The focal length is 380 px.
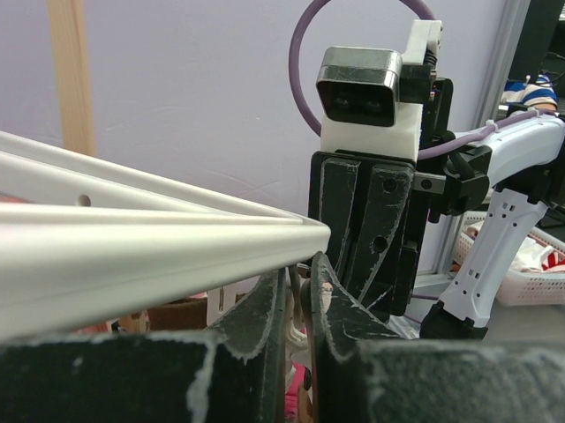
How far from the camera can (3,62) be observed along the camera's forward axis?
20.26 inches

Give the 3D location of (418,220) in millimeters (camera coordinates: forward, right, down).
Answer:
(234, 85, 6)

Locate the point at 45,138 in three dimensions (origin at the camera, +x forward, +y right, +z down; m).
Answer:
(0.563, -0.339, -0.105)

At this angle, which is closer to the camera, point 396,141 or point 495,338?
point 396,141

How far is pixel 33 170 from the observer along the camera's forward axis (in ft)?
0.531

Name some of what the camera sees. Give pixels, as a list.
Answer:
- white hanger (101, 256)

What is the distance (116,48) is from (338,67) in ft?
1.526

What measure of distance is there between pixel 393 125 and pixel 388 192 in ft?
0.137

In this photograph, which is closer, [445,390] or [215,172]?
[445,390]

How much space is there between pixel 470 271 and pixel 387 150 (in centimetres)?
39.2

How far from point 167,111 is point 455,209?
1.499ft

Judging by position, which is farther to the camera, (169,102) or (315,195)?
(169,102)

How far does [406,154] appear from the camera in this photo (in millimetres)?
222

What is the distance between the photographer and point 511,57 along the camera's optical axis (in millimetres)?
738

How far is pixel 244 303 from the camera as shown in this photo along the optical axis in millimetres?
94

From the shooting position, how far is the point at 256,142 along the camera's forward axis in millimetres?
665

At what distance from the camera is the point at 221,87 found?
61.2cm

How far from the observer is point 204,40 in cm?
57.7
